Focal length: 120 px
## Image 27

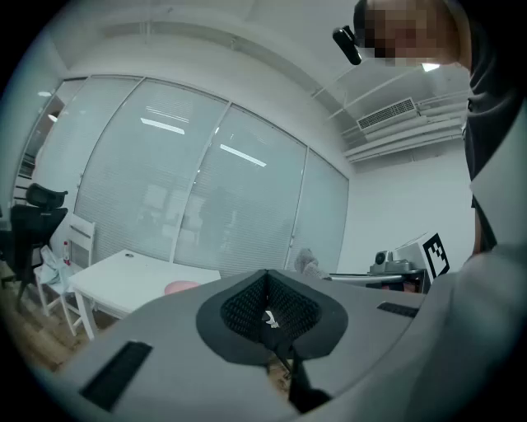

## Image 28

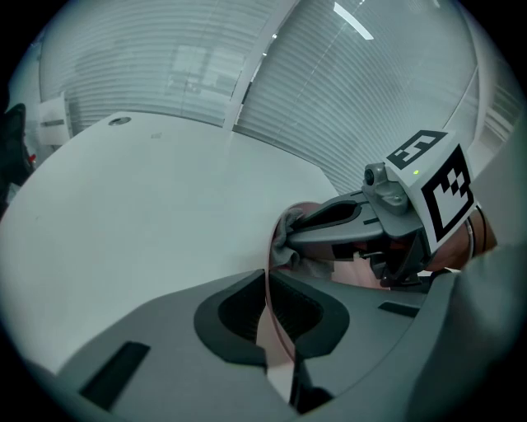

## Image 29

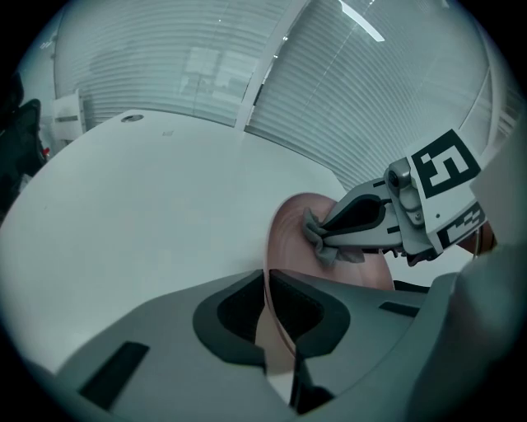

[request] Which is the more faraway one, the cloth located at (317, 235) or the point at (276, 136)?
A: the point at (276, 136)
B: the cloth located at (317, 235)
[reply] A
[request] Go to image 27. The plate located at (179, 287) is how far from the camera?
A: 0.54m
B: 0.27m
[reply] A
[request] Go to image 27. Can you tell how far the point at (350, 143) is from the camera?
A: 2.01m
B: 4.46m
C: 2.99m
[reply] A
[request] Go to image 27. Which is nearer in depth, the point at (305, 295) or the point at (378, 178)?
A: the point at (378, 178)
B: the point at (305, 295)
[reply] B
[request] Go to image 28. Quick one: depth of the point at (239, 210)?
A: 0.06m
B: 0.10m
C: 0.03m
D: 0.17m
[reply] D
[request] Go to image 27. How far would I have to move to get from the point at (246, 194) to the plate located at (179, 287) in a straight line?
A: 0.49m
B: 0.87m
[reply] B
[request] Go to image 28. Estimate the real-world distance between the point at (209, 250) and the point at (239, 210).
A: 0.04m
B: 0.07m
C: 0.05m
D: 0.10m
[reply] B
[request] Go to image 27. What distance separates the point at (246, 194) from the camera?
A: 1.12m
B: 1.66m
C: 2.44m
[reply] A
